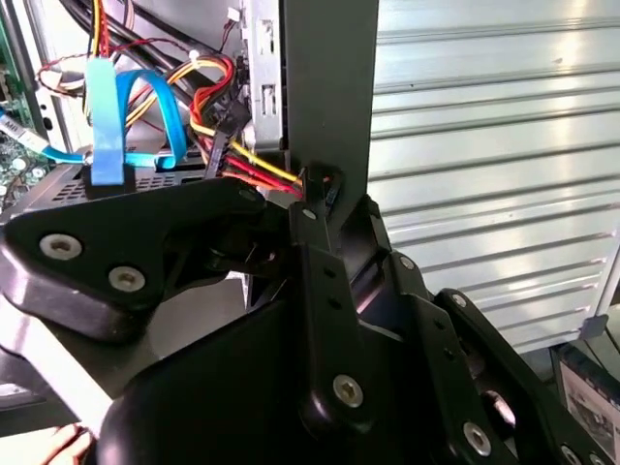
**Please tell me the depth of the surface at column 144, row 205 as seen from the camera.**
88 millimeters

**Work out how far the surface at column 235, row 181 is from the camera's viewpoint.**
120 millimeters

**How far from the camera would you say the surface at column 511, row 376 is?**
95 millimeters

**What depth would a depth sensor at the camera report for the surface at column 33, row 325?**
65 millimeters

